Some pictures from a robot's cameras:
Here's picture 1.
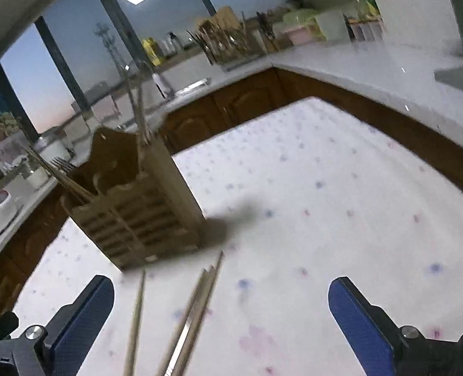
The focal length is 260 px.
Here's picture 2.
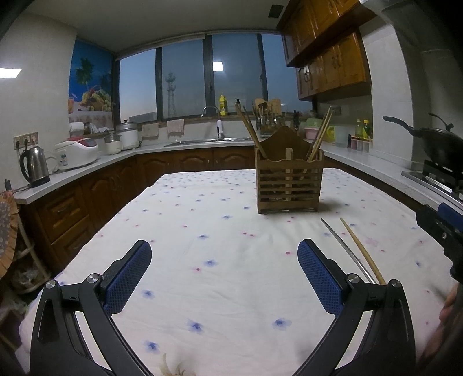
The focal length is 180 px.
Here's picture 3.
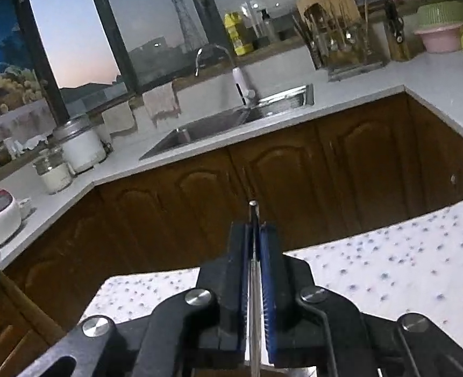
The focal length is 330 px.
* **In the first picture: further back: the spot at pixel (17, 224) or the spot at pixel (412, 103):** The spot at pixel (17, 224)
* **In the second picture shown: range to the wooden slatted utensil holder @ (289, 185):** 0.351 m
